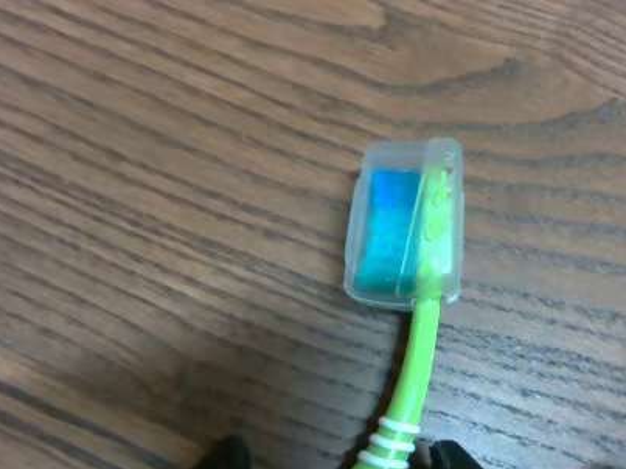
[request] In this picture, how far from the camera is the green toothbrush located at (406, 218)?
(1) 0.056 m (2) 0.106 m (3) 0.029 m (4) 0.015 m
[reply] 2
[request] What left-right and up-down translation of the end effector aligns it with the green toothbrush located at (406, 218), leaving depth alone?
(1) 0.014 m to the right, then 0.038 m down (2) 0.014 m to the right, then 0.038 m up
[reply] 2
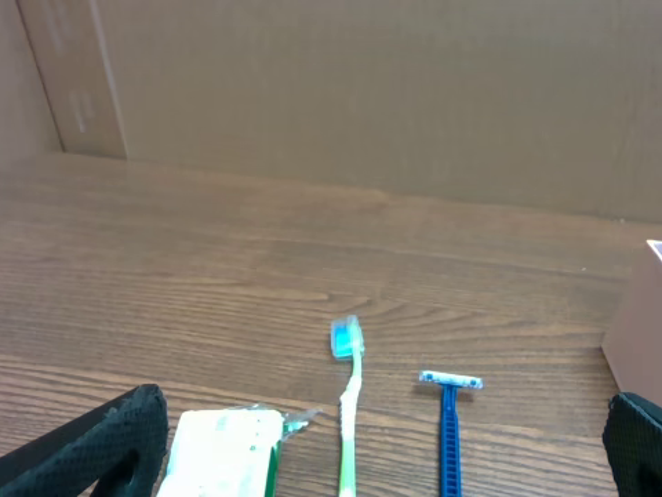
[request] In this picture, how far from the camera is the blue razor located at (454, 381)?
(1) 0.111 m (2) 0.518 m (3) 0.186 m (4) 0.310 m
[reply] 4
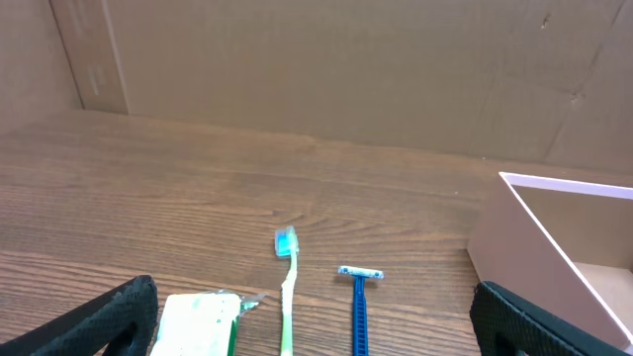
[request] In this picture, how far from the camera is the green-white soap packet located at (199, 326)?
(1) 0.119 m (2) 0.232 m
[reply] 2
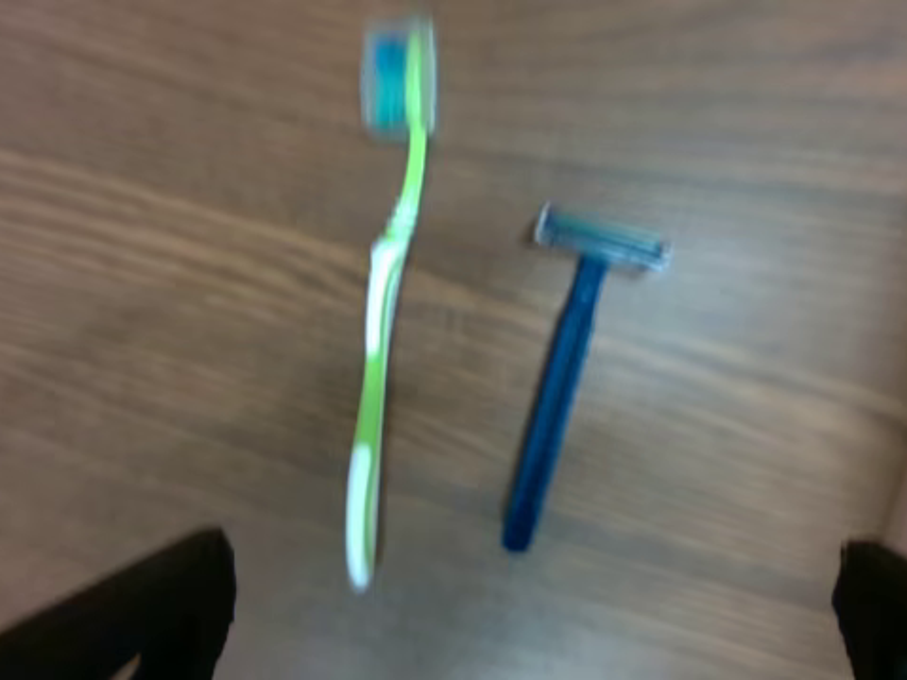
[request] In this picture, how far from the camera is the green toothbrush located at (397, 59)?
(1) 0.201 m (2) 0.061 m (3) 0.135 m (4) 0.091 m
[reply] 1
